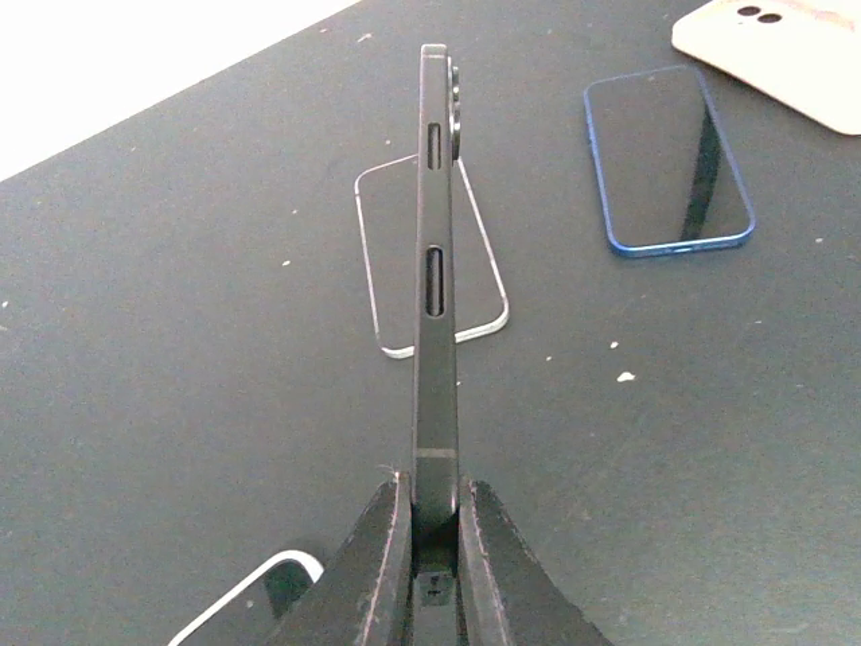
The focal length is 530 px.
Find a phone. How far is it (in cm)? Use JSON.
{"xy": [674, 195], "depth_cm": 29.0}
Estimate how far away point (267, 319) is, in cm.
31.8
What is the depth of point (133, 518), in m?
0.265
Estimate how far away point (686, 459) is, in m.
0.219
